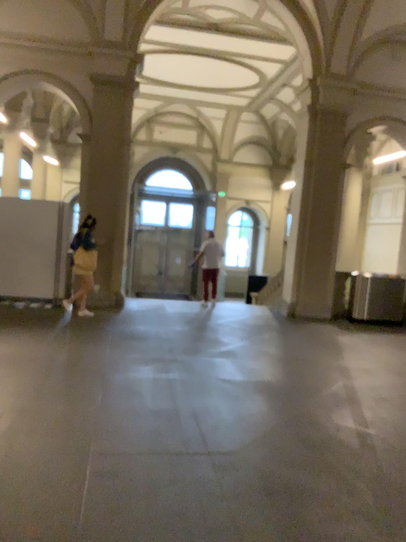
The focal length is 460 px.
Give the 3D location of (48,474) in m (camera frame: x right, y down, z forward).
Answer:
(-0.94, 1.24, 2.78)

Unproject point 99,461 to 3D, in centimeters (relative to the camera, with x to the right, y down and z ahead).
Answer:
(-68, 125, 297)

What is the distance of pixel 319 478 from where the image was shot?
2982mm

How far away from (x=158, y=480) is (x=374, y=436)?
1894 mm

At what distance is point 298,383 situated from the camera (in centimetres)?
489

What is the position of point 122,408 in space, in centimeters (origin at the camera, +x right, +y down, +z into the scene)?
(-68, 117, 386)

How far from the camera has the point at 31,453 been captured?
3012 mm

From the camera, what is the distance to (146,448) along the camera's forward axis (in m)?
3.19

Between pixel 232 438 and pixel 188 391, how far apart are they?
0.99 metres

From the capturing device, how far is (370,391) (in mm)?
4805

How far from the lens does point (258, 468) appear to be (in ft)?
10.0

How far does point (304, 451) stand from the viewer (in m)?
3.35

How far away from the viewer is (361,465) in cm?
320

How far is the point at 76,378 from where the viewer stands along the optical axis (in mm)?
4445
